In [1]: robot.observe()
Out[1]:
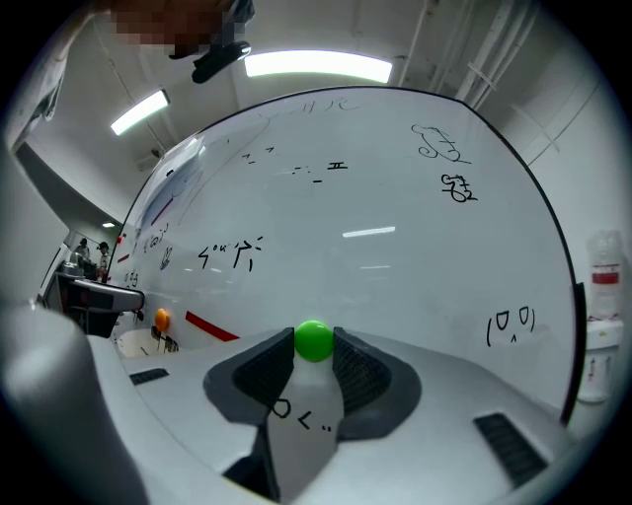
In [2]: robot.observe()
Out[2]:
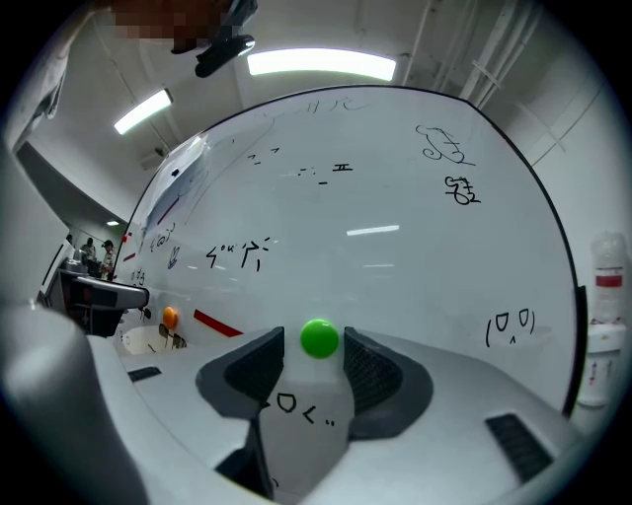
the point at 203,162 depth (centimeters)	27.0
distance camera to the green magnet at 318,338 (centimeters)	10.7
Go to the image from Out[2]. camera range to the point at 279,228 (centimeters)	15.4
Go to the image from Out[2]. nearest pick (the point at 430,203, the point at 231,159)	point at 430,203
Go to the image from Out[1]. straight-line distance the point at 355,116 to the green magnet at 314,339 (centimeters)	33.8
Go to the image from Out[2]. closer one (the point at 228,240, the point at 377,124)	point at 228,240
